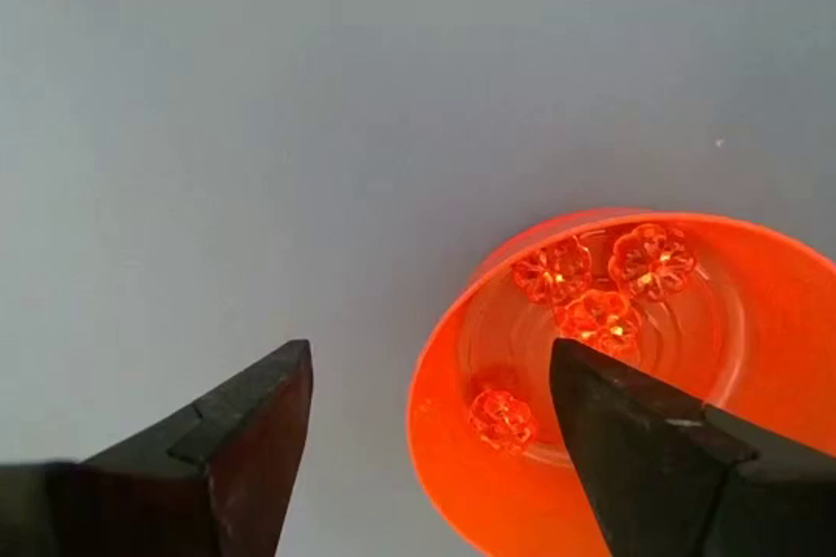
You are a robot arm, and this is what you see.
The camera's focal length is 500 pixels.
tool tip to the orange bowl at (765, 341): 11 centimeters
